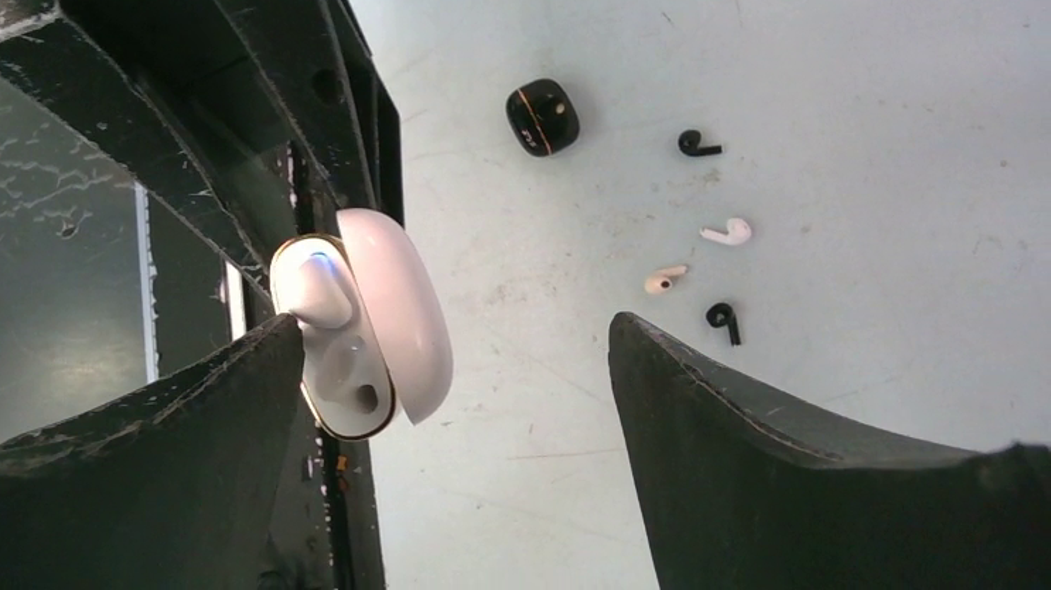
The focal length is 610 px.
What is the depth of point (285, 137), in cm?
20.1
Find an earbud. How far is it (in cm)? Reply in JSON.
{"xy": [736, 236], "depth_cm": 41.4}
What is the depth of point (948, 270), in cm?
39.8
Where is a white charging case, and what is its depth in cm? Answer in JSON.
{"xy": [395, 355], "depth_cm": 13.1}
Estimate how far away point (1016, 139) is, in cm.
40.5
